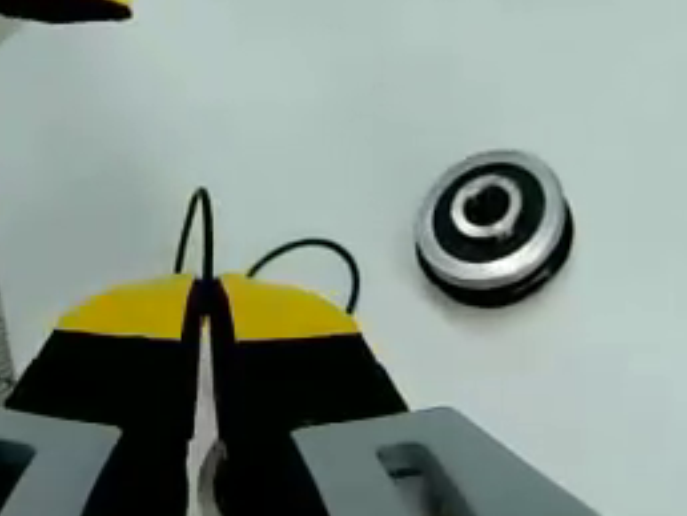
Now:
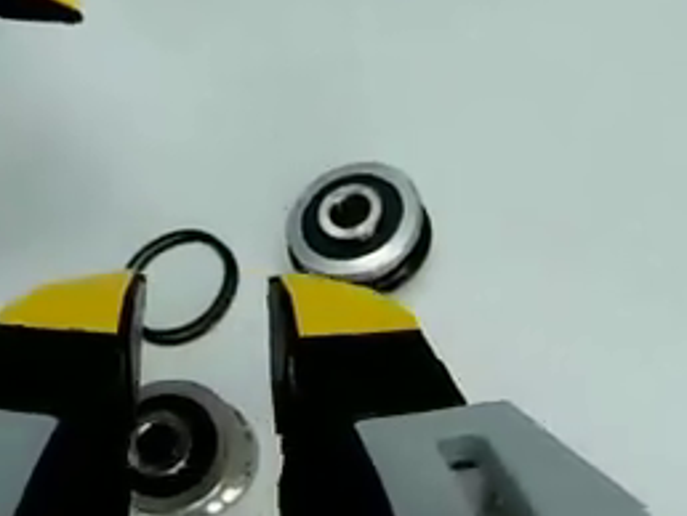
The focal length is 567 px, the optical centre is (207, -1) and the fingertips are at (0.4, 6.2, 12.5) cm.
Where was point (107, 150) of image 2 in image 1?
[204, 154]
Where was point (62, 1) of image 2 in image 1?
out of view
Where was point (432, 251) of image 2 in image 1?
[574, 249]
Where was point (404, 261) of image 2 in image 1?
[546, 261]
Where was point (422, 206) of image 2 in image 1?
[563, 198]
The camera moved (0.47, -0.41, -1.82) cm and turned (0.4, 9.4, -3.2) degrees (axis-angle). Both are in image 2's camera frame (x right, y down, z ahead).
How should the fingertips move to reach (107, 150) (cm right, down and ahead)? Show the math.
Same point in image 1: (204, 154)
Lens distortion: small
Without the rotation = (204, 154) rotated by (-0.4, -9.4, 3.2) degrees = (101, 158)
Shift in y = 158 - 150 = 8 px, too small to triangulate
Estimated depth ≈ 25.5 cm
Right of the camera ≈ -4.6 cm
Down from the camera ≈ 7.0 cm
From the fingertips = (right, down, depth) - fingertips = (-4.6, 7.0, 25.5) - (0.4, 6.2, 12.5) = (-5.0, 0.8, 13.0) cm
Between the fingers? no
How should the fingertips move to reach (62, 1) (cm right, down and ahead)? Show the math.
Same point in image 1: out of view, so can't triangulate
Estimated depth ≈ 21.0 cm
Right of the camera = (x - centre x) × depth / focal length = (62 - 207) × 21.0 / 567 = -5.4 cm
Down from the camera = (y - centre y) × depth / focal length = (1 - (-1)) × 21.0 / 567 = 0.1 cm
From the fingertips = (right, down, depth) - fingertips = (-5.4, 0.1, 21.0) - (0.4, 6.2, 12.5) = (-5.8, -6.1, 8.5) cm
Between the fingers? no
